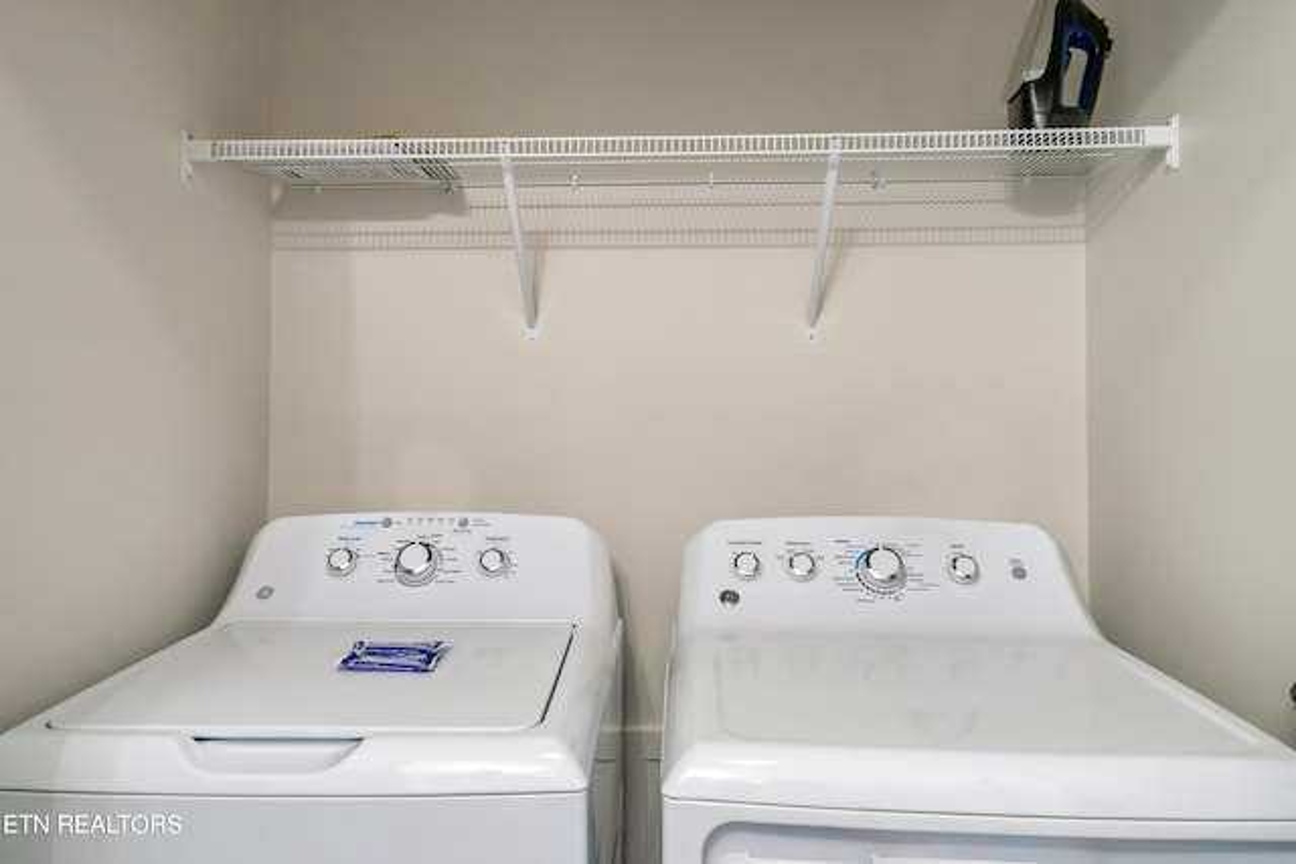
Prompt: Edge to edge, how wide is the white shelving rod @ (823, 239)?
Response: 0.02 metres

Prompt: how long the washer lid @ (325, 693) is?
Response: 0.60 metres

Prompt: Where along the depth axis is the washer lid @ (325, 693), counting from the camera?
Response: 1.03 metres

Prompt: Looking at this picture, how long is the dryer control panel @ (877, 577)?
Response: 0.58 metres

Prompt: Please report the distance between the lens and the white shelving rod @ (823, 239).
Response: 1.47 metres

